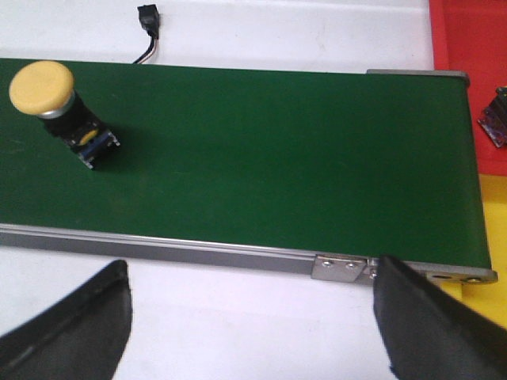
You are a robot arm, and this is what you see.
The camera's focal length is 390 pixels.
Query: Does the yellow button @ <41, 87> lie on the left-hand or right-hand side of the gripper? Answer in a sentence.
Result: In the photo, the yellow button @ <41, 87> is found to the left of the gripper.
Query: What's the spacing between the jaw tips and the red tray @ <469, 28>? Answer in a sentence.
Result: The red tray @ <469, 28> lies roughly 16.4 inches from the fingertips.
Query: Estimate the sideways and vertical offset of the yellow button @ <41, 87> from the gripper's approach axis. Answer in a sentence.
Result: The sideways and vertical offset from the gripper's axis to the yellow button @ <41, 87> is 4.9 inches to the left and 1.6 inches up.
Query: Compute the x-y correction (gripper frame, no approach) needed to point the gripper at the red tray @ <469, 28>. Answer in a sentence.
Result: To line the gripper up with the red tray @ <469, 28> in its own frame, it should move 8.8 inches to the right and 3.0 inches up.
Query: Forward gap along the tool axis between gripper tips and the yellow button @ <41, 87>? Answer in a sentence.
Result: The axial distance from the jaws to the yellow button @ <41, 87> is 5.2 inches.
